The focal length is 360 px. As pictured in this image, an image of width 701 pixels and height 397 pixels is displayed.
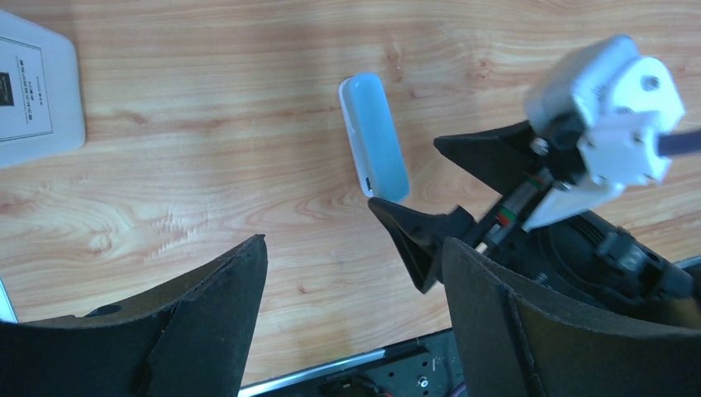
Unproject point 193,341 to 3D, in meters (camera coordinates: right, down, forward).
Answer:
(-0.038, 0.032, 0.082)

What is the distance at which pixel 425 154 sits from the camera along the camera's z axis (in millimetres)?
342

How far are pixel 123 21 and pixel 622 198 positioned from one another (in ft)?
1.78

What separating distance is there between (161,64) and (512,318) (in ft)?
0.93

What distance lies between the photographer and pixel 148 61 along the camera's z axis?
0.26 metres

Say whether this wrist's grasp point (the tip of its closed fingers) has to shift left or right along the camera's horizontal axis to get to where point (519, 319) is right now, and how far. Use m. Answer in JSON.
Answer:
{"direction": "right", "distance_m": 0.038}

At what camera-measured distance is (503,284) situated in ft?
0.30

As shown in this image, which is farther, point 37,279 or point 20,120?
point 37,279

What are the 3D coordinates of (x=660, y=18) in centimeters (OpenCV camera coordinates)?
(33.4, -20.1, 38.9)

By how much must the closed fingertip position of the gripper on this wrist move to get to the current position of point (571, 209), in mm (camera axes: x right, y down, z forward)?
(94, -14, 4)

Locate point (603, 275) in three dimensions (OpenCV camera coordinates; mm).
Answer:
(122, 37, 175)

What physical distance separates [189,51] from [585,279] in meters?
0.29

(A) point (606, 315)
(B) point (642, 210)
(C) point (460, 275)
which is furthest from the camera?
(B) point (642, 210)

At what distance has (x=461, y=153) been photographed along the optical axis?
28.1 centimetres

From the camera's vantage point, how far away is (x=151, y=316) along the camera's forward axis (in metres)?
0.07

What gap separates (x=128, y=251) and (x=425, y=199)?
26.3 centimetres

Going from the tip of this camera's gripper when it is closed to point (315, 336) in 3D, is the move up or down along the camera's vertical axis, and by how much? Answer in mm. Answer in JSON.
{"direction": "down", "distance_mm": 116}

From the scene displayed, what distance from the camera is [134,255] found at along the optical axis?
0.29 m

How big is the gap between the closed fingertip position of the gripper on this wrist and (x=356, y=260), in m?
0.20

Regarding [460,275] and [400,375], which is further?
[400,375]

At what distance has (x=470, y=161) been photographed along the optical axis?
0.916ft

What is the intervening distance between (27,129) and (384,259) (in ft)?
0.92

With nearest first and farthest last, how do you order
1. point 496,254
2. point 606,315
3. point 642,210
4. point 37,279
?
point 606,315 → point 496,254 → point 37,279 → point 642,210

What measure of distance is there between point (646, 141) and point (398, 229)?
0.523ft

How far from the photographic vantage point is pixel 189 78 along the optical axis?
0.878ft

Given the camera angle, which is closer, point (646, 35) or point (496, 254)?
point (496, 254)

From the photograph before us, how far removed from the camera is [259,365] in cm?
34.4
